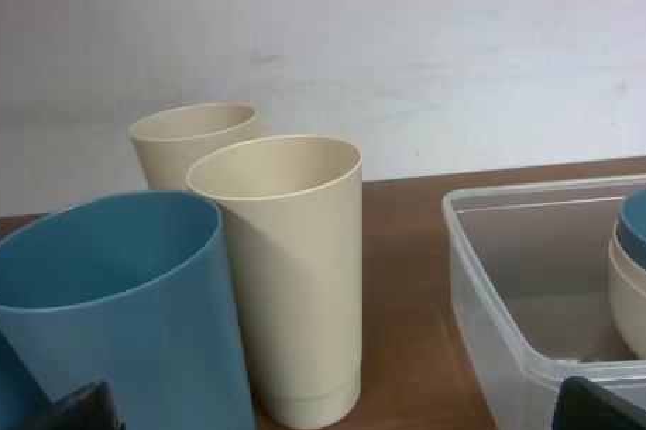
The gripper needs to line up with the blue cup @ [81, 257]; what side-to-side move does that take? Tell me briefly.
For the blue cup @ [81, 257]: 0.121m left.

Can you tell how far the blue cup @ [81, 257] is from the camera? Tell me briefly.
Roughly 0.212m from the viewpoint.

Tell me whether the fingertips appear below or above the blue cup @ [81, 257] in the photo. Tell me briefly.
In the photo, the fingertips are below the blue cup @ [81, 257].

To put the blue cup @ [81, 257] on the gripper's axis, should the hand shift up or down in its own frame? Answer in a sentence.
The gripper should go down.

